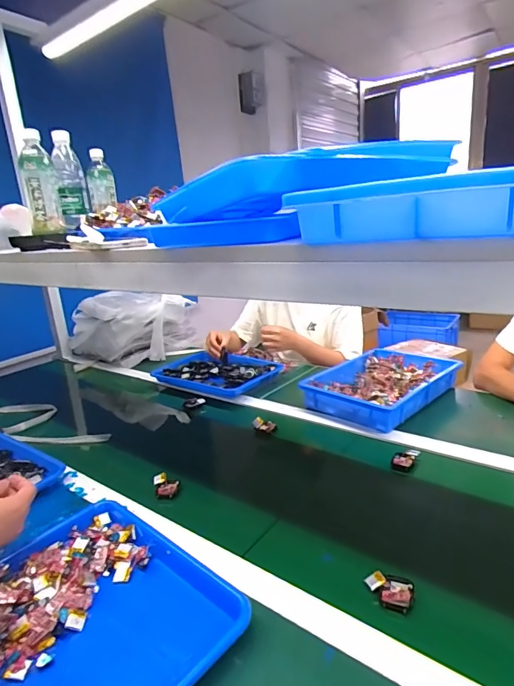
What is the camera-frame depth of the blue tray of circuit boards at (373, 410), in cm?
101.0
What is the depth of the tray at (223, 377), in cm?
118.2
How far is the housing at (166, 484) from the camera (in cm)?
75.4
